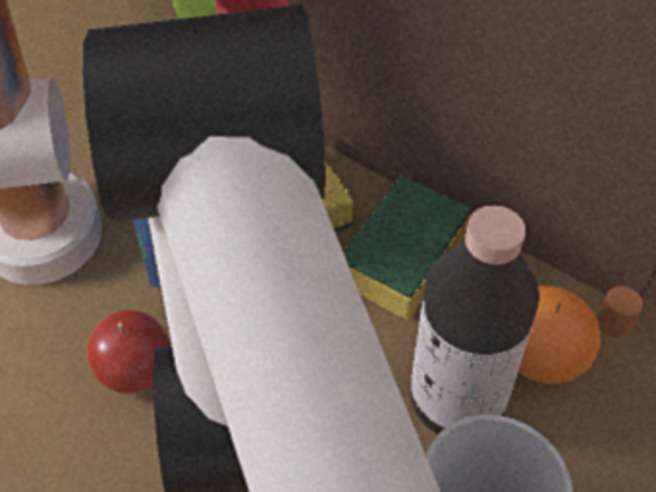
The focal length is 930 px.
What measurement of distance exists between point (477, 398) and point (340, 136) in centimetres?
27.8

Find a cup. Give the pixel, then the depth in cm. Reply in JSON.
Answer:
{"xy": [500, 475], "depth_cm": 61.1}

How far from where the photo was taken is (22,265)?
2.326 feet

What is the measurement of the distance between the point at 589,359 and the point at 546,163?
137mm

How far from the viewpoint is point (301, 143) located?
37.0cm

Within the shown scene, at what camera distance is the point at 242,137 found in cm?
36.6

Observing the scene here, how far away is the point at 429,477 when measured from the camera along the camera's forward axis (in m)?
0.345

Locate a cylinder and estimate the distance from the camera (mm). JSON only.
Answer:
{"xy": [620, 311], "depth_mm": 689}

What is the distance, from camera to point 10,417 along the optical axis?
669 mm

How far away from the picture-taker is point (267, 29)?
37.4 centimetres

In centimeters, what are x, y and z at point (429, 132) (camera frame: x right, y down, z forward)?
(7.8, -8.8, 72.3)

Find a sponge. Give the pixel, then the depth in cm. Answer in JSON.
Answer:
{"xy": [404, 244], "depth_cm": 71.6}

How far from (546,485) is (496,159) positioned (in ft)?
0.783

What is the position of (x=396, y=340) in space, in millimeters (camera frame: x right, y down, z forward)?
(50, 70, 710)

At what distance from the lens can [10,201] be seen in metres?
0.677

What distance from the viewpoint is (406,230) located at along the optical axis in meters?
0.723

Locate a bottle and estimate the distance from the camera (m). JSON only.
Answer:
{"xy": [473, 323], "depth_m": 0.547}
